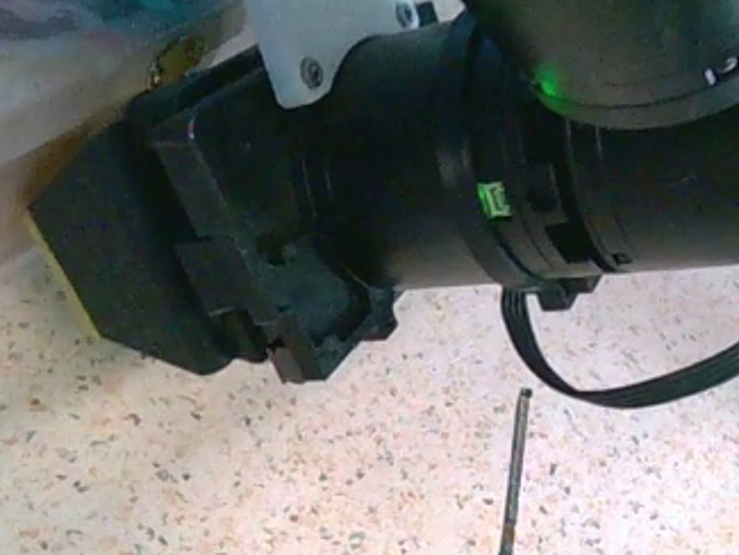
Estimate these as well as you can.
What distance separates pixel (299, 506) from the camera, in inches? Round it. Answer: Maybe 10 inches.
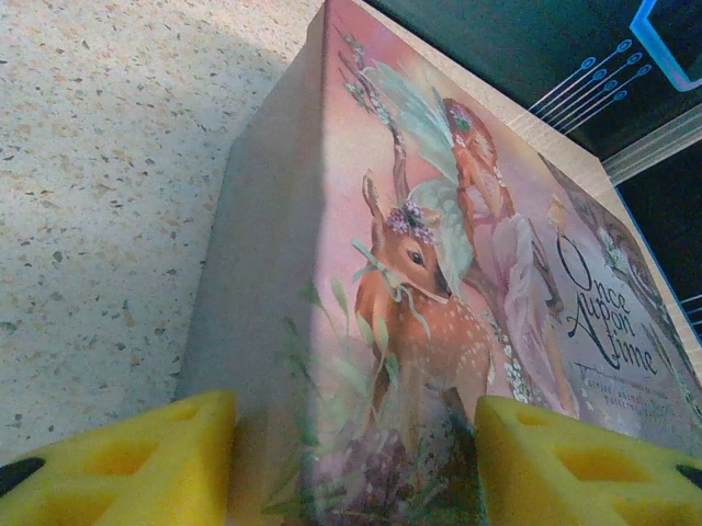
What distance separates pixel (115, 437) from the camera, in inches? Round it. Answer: Maybe 3 inches.
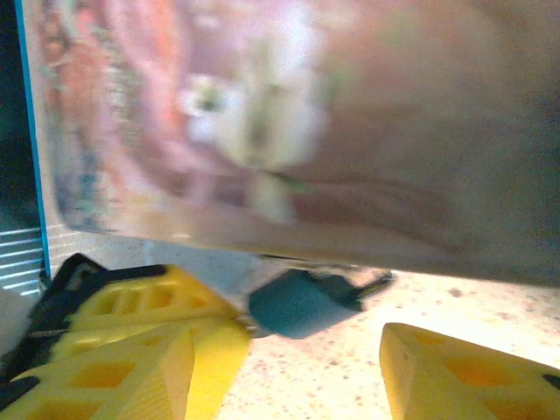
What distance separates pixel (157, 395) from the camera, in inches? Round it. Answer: Maybe 3 inches.
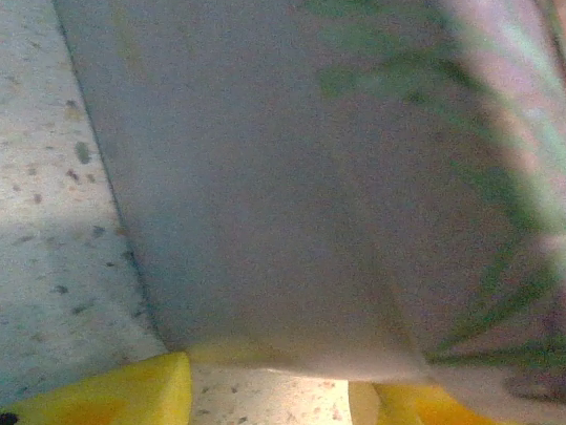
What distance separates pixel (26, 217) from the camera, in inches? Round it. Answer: Maybe 3 inches.
